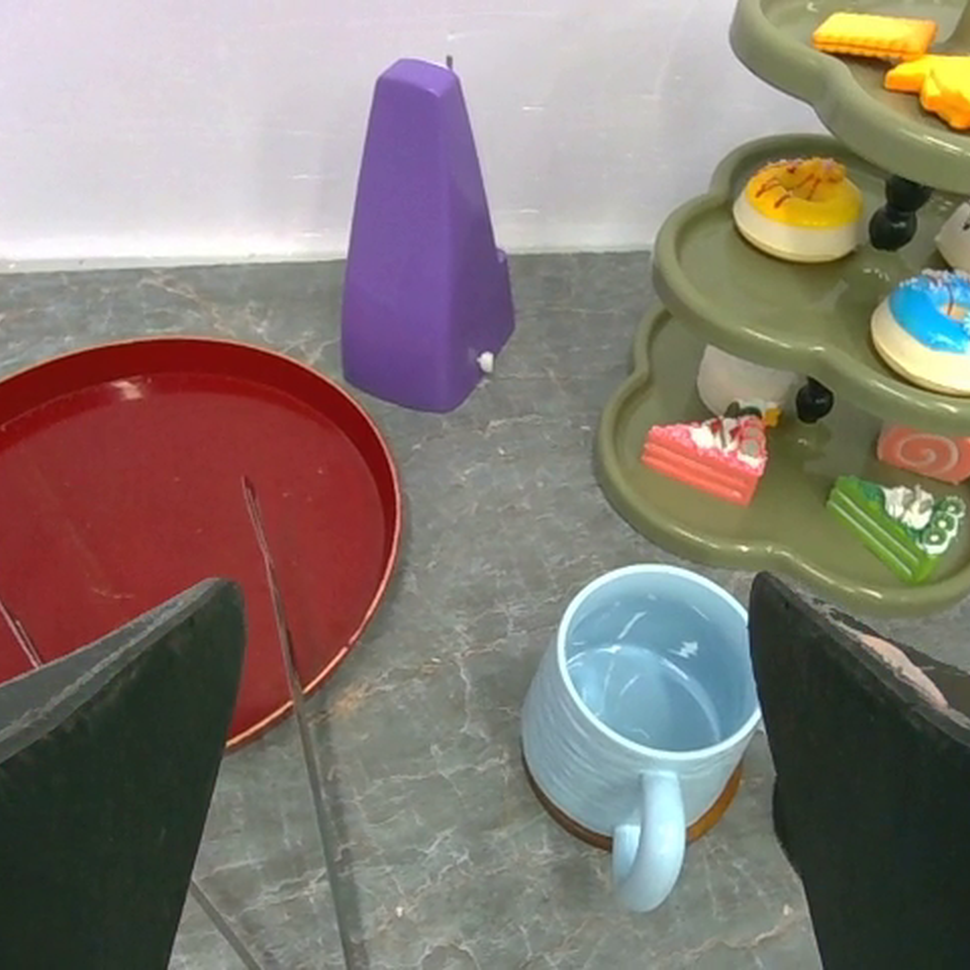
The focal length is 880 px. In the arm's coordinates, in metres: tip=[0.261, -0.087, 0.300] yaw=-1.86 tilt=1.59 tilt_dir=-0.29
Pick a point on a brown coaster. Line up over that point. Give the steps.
Brown coaster: at (576, 829)
Where the gripper would land: below the picture
Offset right in the picture ≈ 0.048 m
Offset up in the picture ≈ 0.057 m
Picture right, in the arm's axes = (cos(yaw), sin(yaw)) = (cos(-1.86), sin(-1.86)) = (-0.285, -0.958)
Picture up, in the arm's axes = (-sin(yaw), cos(yaw)) = (0.958, -0.285)
Move = offset right × picture right + offset up × picture up = 0.048 × (-0.285, -0.958) + 0.057 × (0.958, -0.285) = (0.041, -0.062) m
Goal = tip + move = (0.261, -0.087) + (0.041, -0.062) = (0.302, -0.149) m
Distance to move = √(0.041² + (-0.062)²) = 0.074 m
Lined up before the move (within 0.02 m)? 0.074 ≥ 0.02, so no
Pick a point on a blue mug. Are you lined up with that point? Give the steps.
Blue mug: at (643, 698)
Where the gripper would land: below the picture
Offset right in the picture ≈ 0.084 m
Offset up in the picture ≈ 0.120 m
Picture right, in the arm's axes = (cos(yaw), sin(yaw)) = (cos(-1.86), sin(-1.86)) = (-0.285, -0.958)
Picture up, in the arm's axes = (-sin(yaw), cos(yaw)) = (0.958, -0.285)
Move = offset right × picture right + offset up × picture up = 0.084 × (-0.285, -0.958) + 0.120 × (0.958, -0.285) = (0.091, -0.115) m
Goal = tip + move = (0.261, -0.087) + (0.091, -0.115) = (0.352, -0.202) m
Distance to move = √(0.091² + (-0.115)²) = 0.147 m
Lined up (within 0.02 m)? 0.147 ≥ 0.02, so no
